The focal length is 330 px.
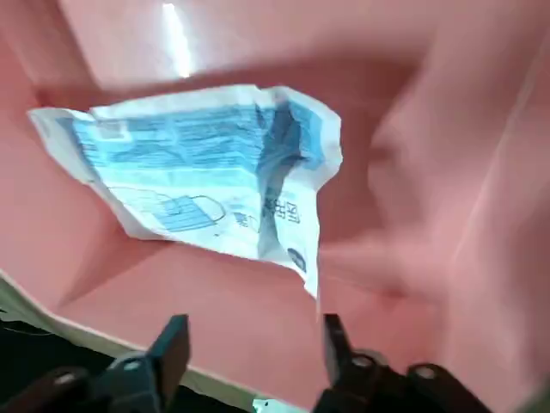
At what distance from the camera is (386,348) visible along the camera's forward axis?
0.232 meters

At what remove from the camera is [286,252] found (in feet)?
0.713

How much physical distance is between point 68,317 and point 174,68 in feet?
0.756

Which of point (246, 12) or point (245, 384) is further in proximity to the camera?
point (245, 384)

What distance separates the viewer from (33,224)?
0.258 meters

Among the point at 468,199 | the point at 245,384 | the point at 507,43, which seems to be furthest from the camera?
the point at 245,384

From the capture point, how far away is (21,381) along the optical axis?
906 millimetres

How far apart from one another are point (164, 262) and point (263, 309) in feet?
0.356

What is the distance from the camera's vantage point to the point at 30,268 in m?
0.263

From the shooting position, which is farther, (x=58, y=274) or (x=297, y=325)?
(x=58, y=274)

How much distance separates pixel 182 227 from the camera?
25.5 centimetres

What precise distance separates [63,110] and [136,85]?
5.6 centimetres

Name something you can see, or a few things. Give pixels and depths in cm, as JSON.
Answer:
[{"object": "wrapped mask", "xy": [205, 181], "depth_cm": 20.7}]

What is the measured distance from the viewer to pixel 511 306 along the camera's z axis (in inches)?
4.95

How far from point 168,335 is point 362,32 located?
0.148 meters

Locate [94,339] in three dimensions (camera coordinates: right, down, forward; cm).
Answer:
(-44.2, 32.0, 80.4)

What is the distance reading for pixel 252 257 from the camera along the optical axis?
0.239 metres

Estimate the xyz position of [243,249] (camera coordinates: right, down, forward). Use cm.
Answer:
(-2.3, 3.0, 24.0)
